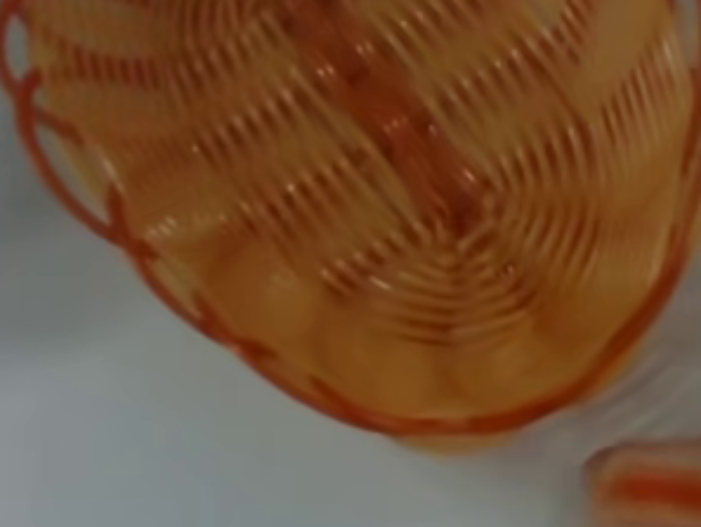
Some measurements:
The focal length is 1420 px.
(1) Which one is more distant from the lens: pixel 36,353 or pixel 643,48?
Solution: Pixel 36,353
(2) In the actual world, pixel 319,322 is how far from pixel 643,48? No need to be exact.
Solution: 3 in
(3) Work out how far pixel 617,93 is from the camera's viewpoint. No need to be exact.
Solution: 12 in
